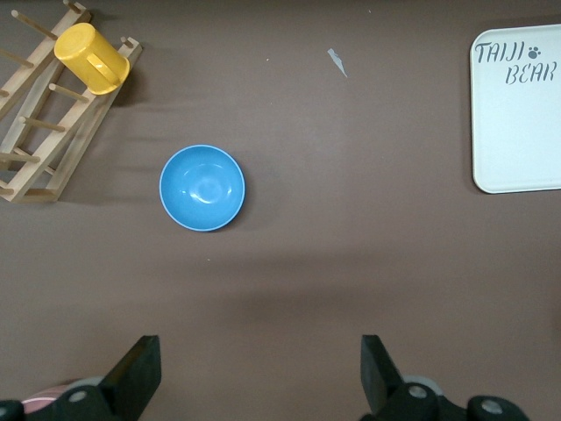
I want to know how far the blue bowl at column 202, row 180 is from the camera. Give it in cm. approximately 56.4 cm
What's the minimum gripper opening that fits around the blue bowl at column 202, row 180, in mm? approximately 135 mm
